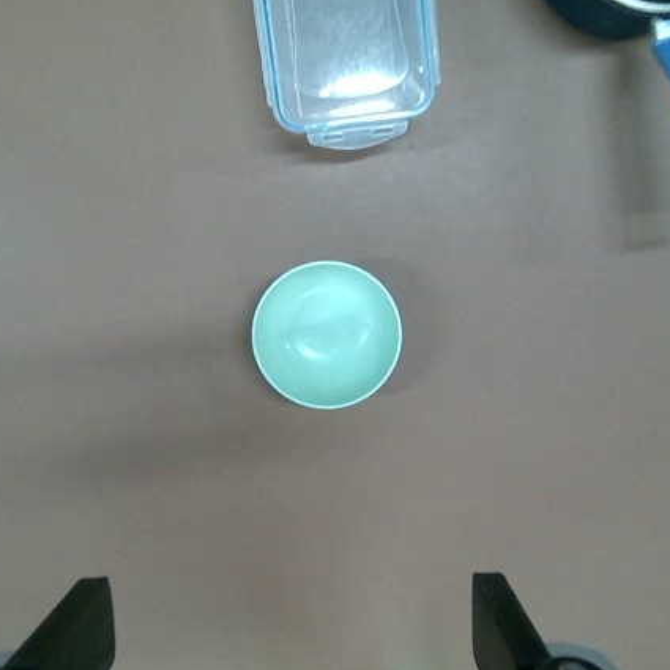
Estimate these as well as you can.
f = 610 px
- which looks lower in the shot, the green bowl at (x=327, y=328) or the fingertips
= the fingertips
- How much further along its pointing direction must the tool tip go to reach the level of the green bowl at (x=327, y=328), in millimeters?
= 425
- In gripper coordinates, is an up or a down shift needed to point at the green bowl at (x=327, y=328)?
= up
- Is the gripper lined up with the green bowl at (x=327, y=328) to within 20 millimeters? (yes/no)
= no
